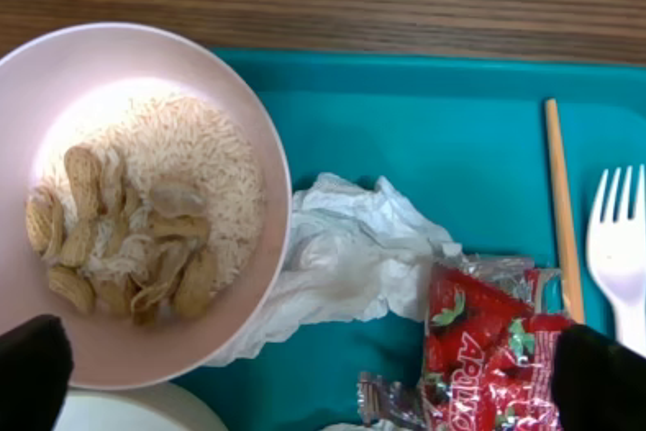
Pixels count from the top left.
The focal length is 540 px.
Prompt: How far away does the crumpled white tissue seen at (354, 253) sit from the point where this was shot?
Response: ~7.7 inches

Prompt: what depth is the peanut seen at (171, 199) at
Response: ~7.9 inches

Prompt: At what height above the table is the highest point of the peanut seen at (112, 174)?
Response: ~0.9 inches

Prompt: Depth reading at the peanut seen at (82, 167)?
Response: ~7.9 inches

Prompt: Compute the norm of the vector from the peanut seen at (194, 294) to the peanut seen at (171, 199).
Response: ~1.4 inches

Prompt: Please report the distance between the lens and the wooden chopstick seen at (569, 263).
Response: ~8.4 inches

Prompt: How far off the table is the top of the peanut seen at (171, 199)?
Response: ~1.0 inches

